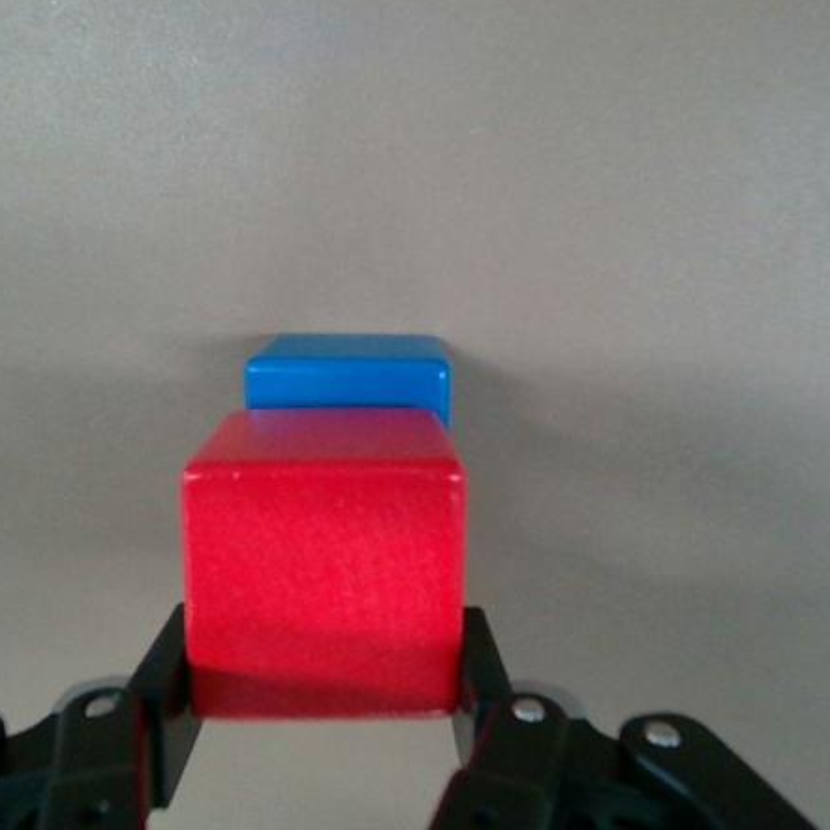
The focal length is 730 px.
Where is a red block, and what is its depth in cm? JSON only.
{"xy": [323, 515], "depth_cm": 12.9}
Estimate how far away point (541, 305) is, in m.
0.220
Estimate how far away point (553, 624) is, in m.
0.241
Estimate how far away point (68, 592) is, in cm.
24.1
